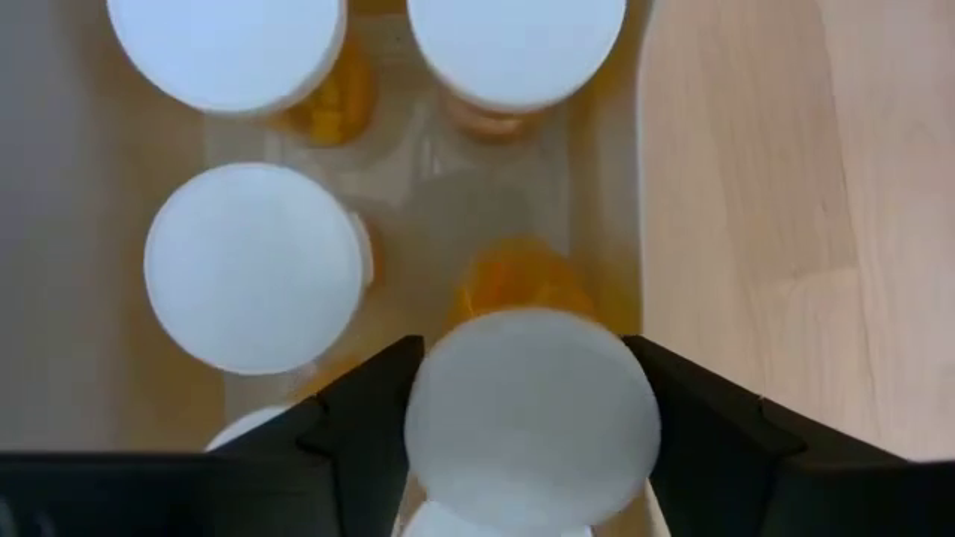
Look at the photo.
Does the photo show a white-capped pill bottle? Return a boolean.
true

